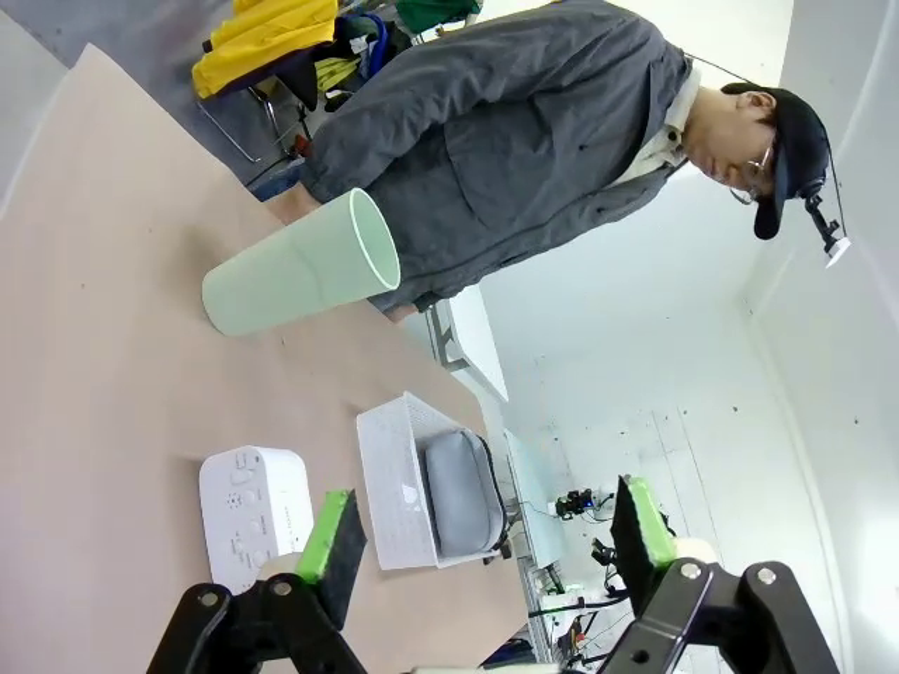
Question: Would you say the white box at [395, 428] is farther from the viewer than the pale green plastic cup at [329, 260], or closer to the viewer?
A) farther B) closer
Answer: A)

Question: Does the pale green plastic cup at [329, 260] have a width above 3.2 cm?
A) Yes B) No
Answer: A)

Question: With respect to the pale green plastic cup at [329, 260], does the white box at [395, 428] appear down or up in the frame?
A) up B) down
Answer: B)

